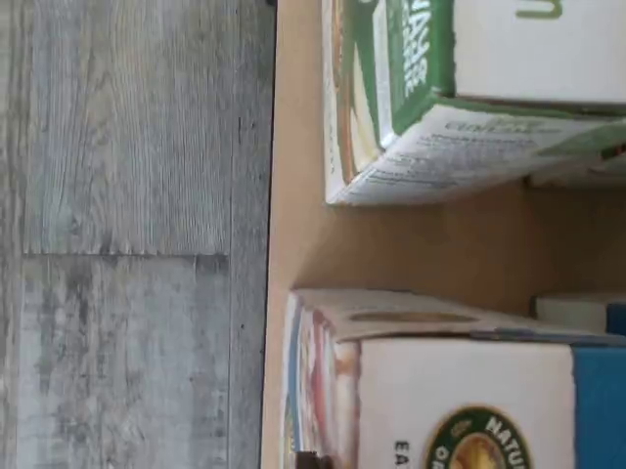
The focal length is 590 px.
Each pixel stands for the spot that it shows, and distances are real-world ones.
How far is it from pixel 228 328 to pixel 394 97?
0.271m

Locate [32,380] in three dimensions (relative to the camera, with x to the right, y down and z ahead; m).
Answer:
(-0.183, 0.086, 0.377)

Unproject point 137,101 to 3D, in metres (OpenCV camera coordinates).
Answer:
(-0.121, -0.095, 0.390)

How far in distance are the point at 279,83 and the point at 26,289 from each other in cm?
21.1

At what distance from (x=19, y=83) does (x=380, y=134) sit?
0.319 meters

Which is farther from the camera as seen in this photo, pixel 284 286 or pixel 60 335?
pixel 60 335

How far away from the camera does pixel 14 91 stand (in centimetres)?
38.6

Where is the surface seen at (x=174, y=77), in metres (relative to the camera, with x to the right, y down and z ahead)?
(-0.097, -0.111, 0.392)

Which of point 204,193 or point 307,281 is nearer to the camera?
point 307,281

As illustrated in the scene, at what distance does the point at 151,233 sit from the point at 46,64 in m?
0.129

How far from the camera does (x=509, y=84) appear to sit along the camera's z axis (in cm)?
11.6

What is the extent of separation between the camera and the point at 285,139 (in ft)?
1.035

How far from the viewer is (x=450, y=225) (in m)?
0.316

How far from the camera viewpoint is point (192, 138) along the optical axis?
1.282ft

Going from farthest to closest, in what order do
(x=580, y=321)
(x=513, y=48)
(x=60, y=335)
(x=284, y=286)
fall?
(x=60, y=335), (x=284, y=286), (x=580, y=321), (x=513, y=48)

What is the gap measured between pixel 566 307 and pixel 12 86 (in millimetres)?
360

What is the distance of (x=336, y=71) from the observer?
0.237 metres

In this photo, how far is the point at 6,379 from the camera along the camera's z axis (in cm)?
37.6

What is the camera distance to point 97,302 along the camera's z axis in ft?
1.252

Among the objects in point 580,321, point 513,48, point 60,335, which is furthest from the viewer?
point 60,335

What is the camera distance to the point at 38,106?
387 millimetres

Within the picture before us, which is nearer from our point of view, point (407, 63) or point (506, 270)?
point (407, 63)

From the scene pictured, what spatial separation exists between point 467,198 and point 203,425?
0.219 metres
